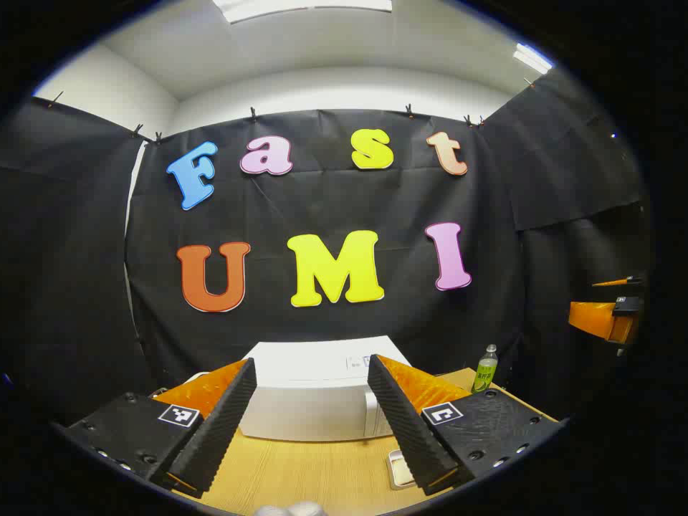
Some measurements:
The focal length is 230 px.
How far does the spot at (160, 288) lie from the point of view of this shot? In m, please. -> That's 0.713 metres.
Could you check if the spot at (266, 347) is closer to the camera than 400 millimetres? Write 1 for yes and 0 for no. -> 0
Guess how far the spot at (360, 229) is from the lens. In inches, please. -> I'd estimate 35.2 inches.
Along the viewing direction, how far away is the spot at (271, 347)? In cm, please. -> I'd say 60.7 centimetres.
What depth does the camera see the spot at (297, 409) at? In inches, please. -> 14.5 inches or so.
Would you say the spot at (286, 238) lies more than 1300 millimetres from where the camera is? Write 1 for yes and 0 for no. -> 0
